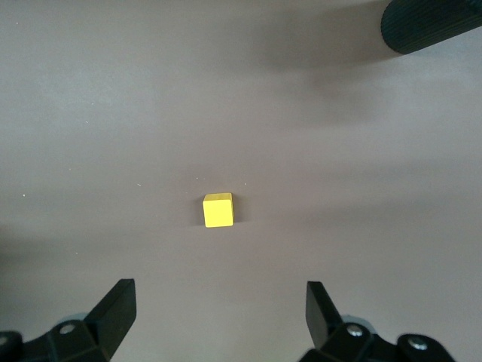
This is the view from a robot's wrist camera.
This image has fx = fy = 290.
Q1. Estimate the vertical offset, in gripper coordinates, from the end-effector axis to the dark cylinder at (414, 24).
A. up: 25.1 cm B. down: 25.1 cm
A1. A. up: 25.1 cm

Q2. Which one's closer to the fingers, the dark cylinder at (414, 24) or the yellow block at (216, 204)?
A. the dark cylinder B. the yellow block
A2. B. the yellow block

